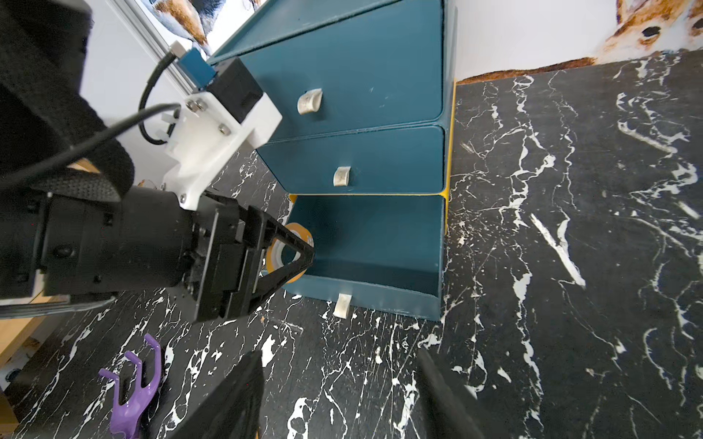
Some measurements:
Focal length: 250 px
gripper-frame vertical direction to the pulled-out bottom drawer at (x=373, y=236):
down
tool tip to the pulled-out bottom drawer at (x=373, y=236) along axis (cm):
21.9
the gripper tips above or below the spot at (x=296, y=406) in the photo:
above
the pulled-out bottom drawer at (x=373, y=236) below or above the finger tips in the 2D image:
above
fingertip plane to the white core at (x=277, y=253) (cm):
12.1
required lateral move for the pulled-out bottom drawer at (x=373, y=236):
right
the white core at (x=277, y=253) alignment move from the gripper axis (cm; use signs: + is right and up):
[-5.8, -3.3]
